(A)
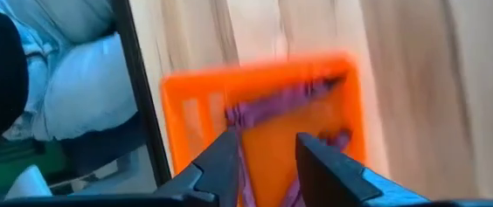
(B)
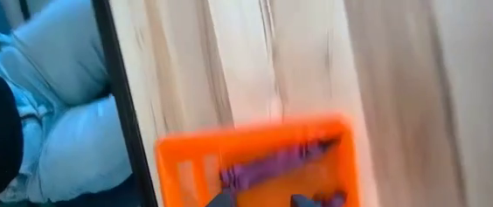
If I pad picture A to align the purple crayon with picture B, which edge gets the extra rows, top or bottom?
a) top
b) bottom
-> a
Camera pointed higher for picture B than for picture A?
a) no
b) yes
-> b
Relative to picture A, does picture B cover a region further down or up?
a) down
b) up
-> b
